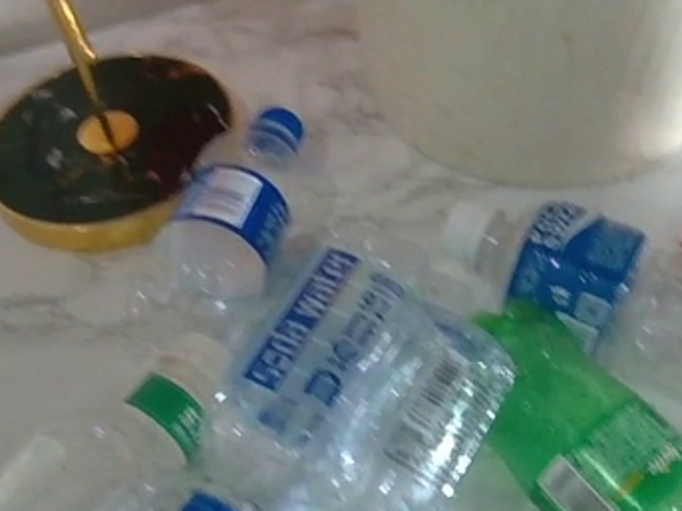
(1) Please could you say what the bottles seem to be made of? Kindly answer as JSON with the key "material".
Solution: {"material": "plastic"}
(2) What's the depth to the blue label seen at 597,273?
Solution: Roughly 335 mm
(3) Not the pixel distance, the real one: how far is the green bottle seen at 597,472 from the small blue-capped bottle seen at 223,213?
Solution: Roughly 202 mm
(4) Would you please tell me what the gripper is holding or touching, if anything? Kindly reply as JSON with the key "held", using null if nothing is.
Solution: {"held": null}
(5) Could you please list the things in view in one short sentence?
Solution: Several plastic bottles, a large pale rounded object and a round dark base with a gold rim and gold stem sit on a marbled surface.
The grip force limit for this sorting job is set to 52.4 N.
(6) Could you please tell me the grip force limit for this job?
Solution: 52.4 N
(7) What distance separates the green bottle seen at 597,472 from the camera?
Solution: Roughly 283 mm
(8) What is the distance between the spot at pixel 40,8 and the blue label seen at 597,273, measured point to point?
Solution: Roughly 448 mm
